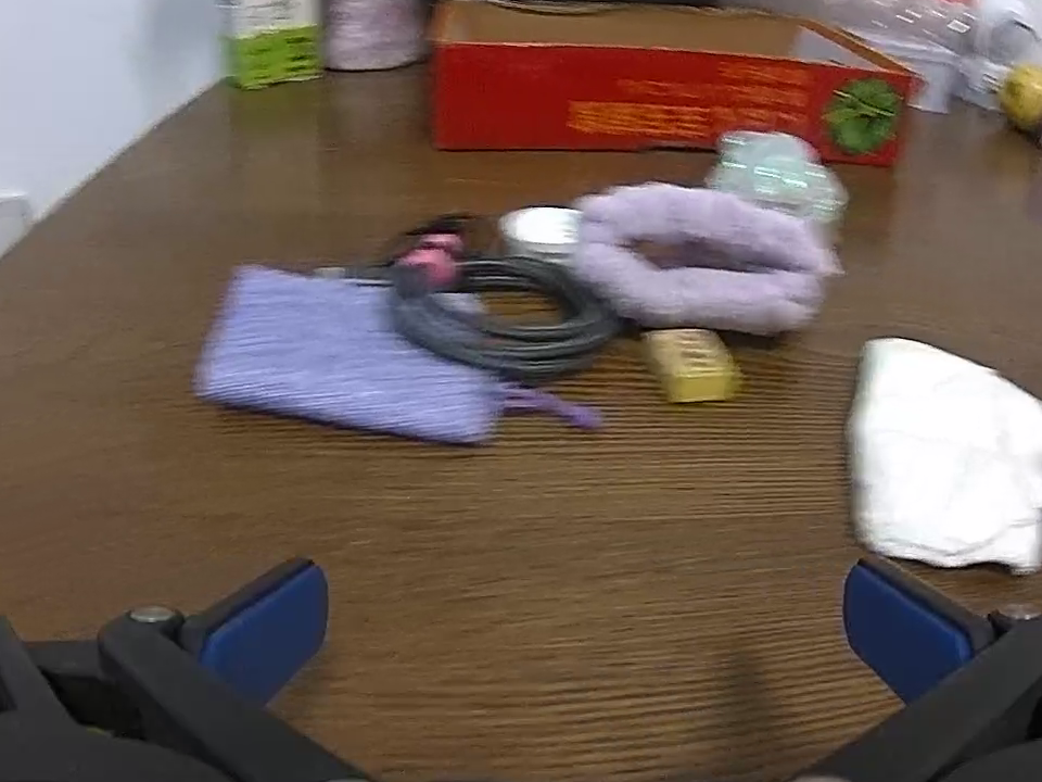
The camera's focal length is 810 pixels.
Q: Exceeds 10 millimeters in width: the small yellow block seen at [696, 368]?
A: yep
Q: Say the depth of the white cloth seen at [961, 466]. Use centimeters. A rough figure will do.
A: It's 24 centimeters away.
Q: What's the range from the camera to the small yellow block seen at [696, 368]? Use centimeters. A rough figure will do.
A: 29 centimeters.
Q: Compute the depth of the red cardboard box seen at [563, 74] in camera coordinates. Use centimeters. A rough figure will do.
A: Roughly 49 centimeters.
